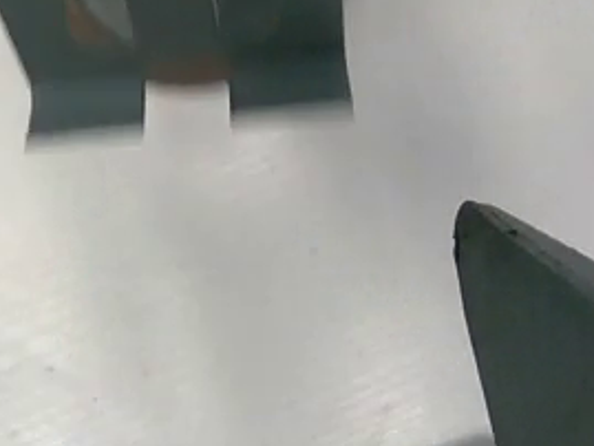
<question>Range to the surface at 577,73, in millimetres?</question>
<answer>318 millimetres</answer>
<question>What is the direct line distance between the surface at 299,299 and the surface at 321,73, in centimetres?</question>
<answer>15.9 centimetres</answer>
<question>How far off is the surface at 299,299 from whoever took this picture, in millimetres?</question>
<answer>321 millimetres</answer>
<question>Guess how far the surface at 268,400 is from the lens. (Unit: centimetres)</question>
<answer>32.3 centimetres</answer>
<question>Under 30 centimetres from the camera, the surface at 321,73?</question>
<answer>yes</answer>
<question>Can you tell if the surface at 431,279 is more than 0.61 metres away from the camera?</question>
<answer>no</answer>
